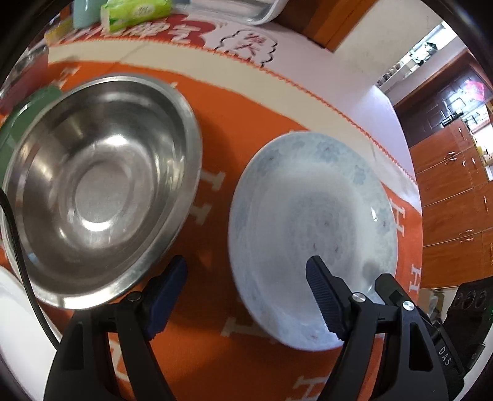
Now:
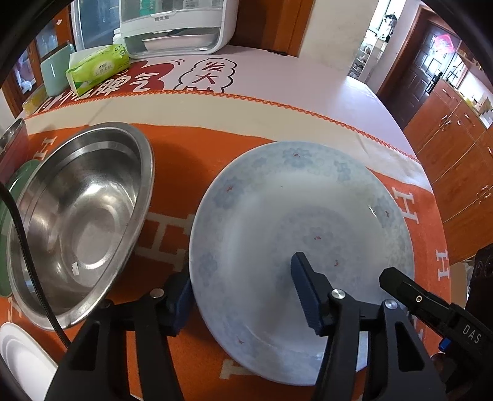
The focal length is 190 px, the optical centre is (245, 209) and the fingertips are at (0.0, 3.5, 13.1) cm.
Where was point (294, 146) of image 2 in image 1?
[328, 141]
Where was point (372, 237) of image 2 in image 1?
[367, 238]
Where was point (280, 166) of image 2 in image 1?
[312, 154]
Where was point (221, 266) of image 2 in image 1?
[248, 224]
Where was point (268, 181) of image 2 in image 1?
[300, 163]
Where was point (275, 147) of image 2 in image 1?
[314, 137]
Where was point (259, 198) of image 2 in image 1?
[290, 175]
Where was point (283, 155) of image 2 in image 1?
[318, 145]
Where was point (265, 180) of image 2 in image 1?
[298, 162]
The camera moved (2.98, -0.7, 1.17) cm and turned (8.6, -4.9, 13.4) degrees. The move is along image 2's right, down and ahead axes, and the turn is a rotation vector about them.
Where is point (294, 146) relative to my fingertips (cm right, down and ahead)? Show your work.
Match in image 1: (328, 141)
Lens distortion: too large to triangulate
Estimated depth: about 14.3 cm
Right of the camera: about 3.9 cm
Down from the camera: about -5.0 cm
From the fingertips = (right, down, depth) - fingertips = (3.9, -5.0, 14.3) - (0.0, 3.5, 13.1) = (3.9, -8.5, 1.2) cm
Between the fingers? no
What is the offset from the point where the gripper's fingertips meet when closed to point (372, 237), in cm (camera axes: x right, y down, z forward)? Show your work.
Match in image 1: (367, 238)
Lens distortion: too large to triangulate
Estimated depth: about 13.7 cm
Right of the camera: about 11.0 cm
Down from the camera: about 2.5 cm
From the fingertips = (right, down, depth) - fingertips = (11.0, 2.5, 13.7) - (0.0, 3.5, 13.1) = (11.0, -1.0, 0.6) cm
Between the fingers? no
